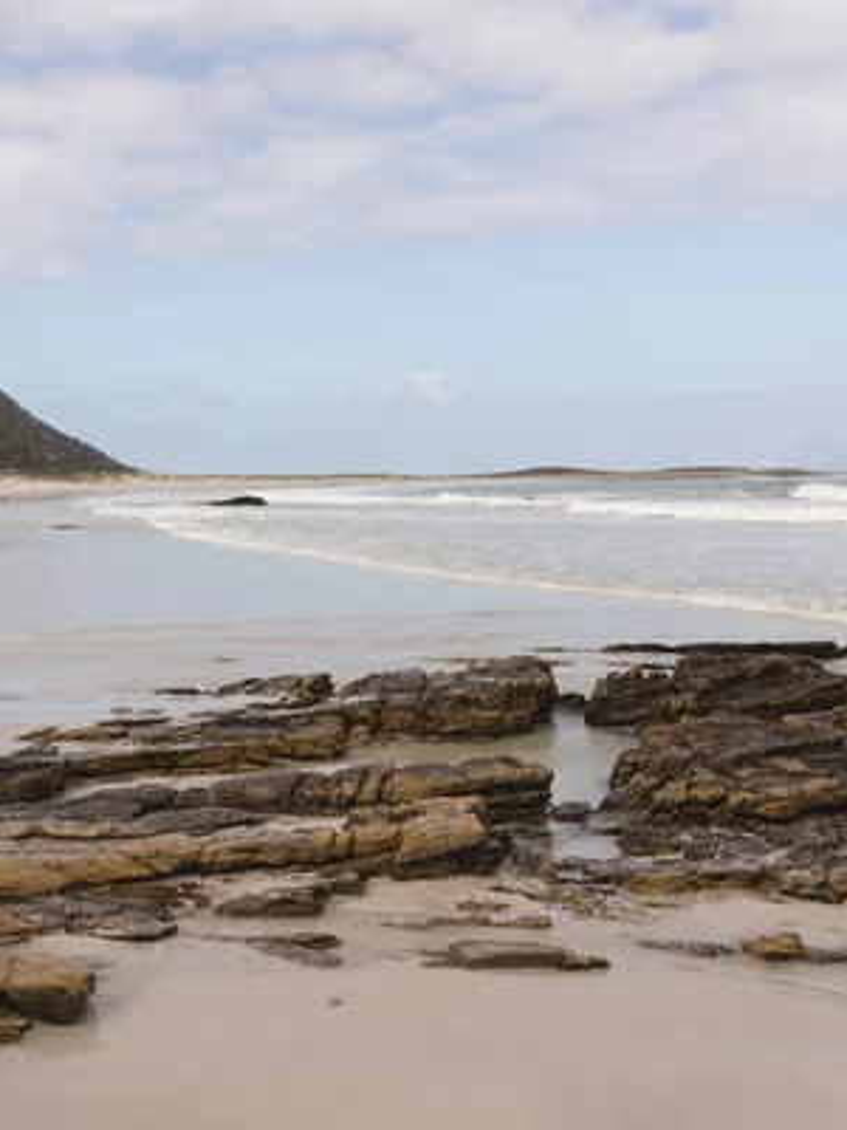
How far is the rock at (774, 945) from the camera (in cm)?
620.3
